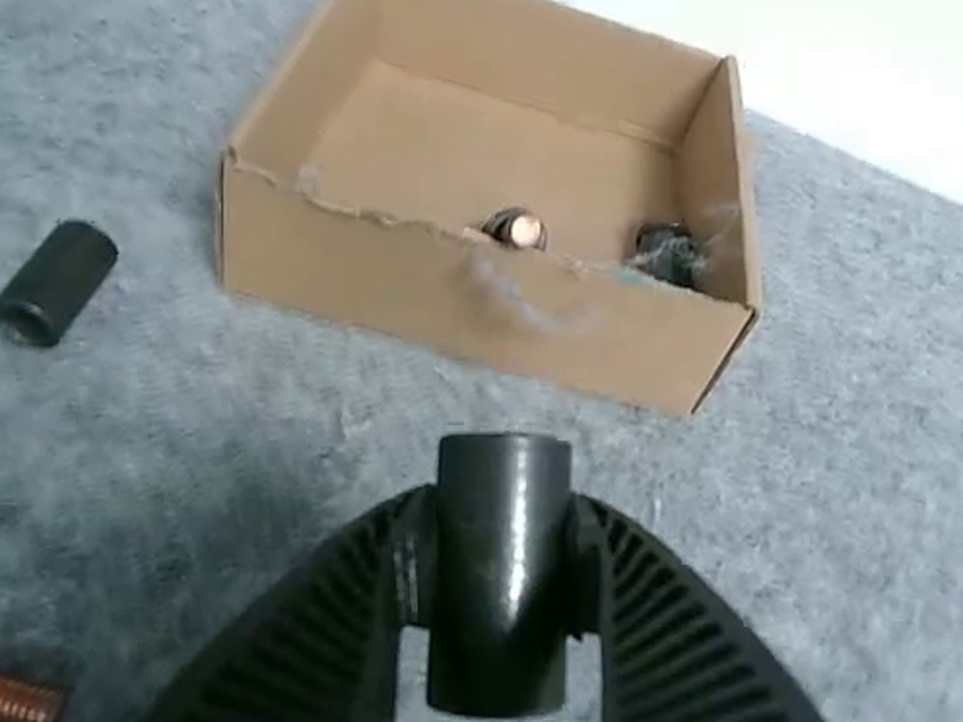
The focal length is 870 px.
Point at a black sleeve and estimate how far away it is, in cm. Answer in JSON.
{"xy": [499, 552], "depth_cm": 11.8}
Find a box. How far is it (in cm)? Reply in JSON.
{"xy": [352, 272], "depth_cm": 24.4}
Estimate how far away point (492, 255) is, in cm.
23.4
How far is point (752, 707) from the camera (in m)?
0.084
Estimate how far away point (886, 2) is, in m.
0.393
